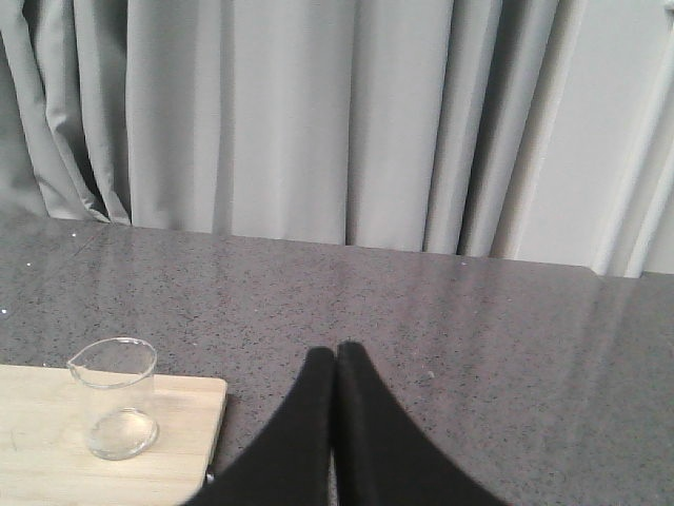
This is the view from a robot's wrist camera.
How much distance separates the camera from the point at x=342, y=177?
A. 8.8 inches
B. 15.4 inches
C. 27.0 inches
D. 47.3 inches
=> C.
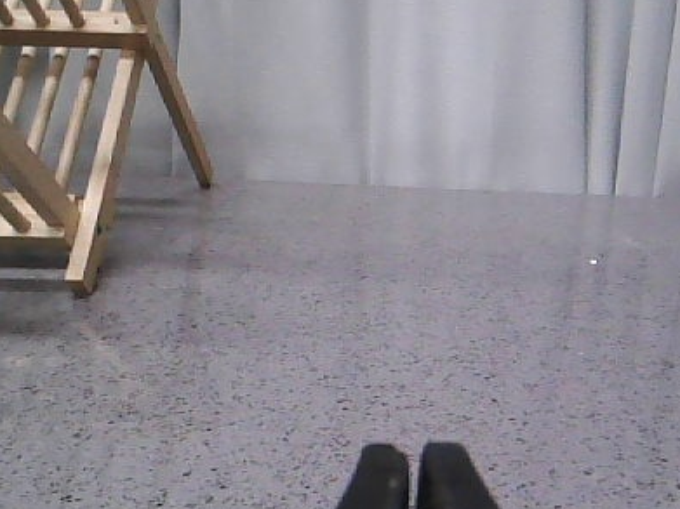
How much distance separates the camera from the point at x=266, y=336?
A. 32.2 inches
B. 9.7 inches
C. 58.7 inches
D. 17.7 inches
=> D.
